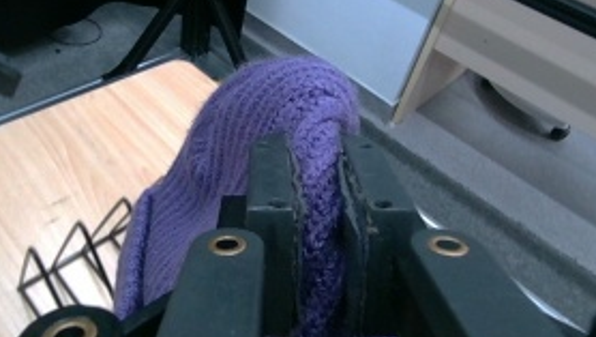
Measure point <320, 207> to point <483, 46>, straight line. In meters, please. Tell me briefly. About 1.40 m apart.
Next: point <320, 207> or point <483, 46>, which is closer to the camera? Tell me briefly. Should be point <320, 207>.
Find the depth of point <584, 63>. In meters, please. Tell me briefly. I'd estimate 1.20 m.
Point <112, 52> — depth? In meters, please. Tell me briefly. I'd say 1.68 m.
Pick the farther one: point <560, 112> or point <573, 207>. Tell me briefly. Point <573, 207> is the more distant one.
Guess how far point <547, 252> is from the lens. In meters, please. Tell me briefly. Estimated at 1.40 m.
